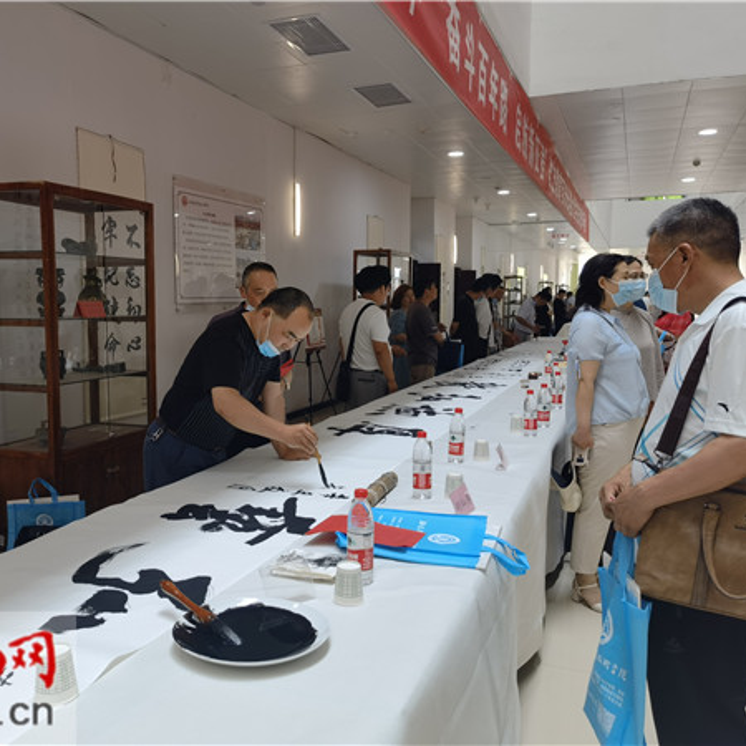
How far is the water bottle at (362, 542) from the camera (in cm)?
188.1
